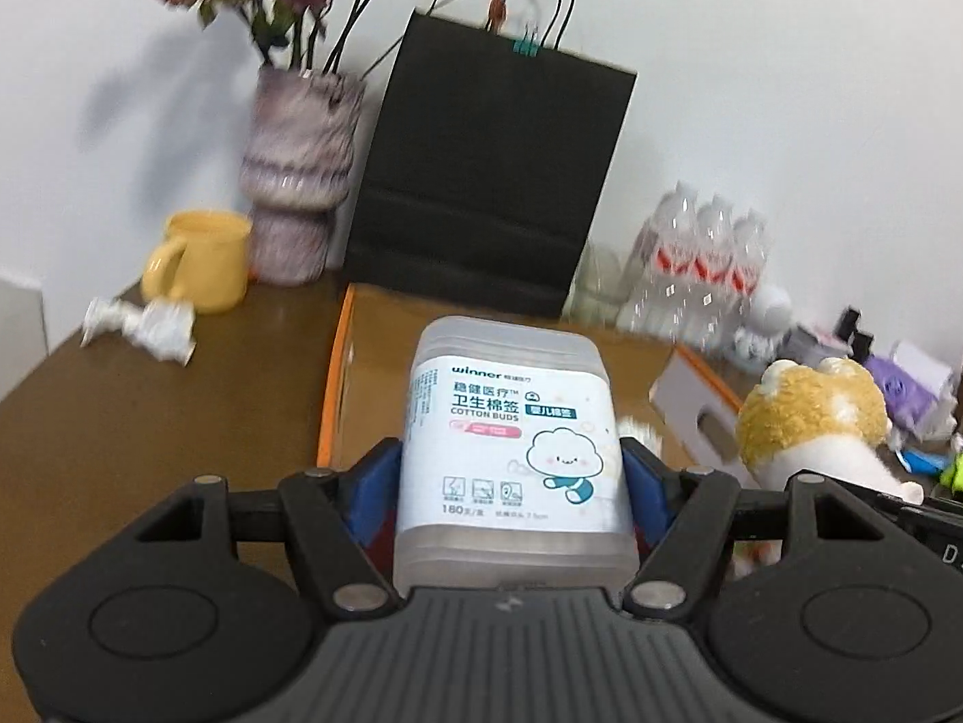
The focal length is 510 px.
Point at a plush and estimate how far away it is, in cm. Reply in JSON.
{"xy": [814, 412], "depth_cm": 20.3}
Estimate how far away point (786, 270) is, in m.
0.751
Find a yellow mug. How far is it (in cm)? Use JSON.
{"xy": [200, 259], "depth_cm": 41.8}
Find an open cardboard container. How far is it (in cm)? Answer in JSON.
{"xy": [337, 385], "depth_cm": 28.3}
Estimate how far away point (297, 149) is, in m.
0.477
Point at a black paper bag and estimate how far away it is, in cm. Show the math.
Position in the image: (494, 166)
Opposite edges: (371, 142), (596, 206)
Size in pixels = sqrt((596 - 371)**2 + (206 - 142)**2) = 234 px
Physical size ~ 25.3 cm
Distance = focal length * physical size / size in pixels = 510 * 25.3 / 234 = 55.1 cm
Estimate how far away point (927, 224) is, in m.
0.746
